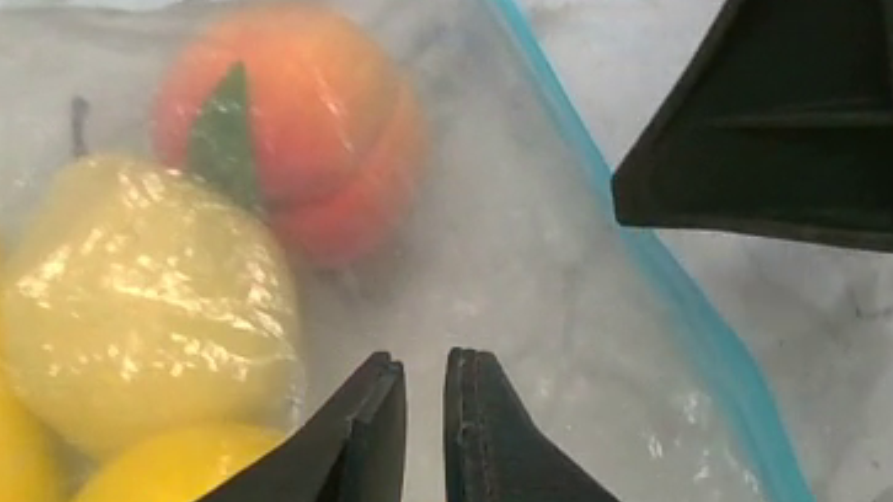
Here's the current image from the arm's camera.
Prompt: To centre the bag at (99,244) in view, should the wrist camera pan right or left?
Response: Left

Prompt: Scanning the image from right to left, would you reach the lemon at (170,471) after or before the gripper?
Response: After

